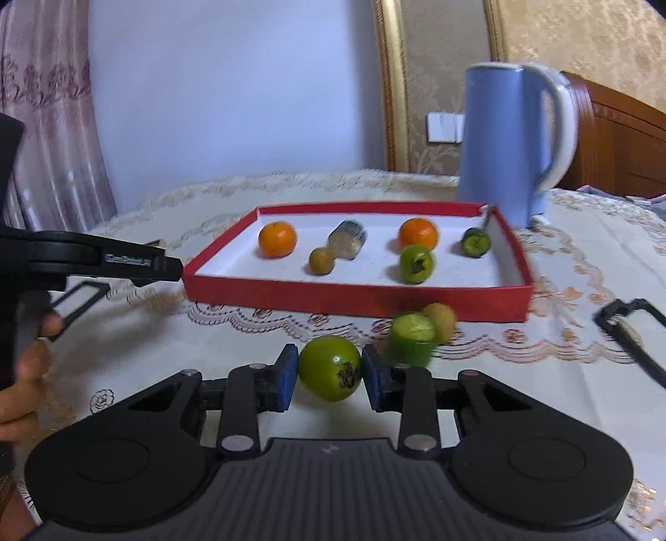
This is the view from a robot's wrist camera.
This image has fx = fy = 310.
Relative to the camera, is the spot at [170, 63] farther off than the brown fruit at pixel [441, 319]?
yes
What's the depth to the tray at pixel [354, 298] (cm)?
around 23.7 cm
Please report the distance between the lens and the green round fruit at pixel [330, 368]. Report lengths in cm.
around 12.8 cm
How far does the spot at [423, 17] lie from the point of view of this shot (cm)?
around 66.0 cm
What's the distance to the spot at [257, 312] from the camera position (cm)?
around 27.1 cm
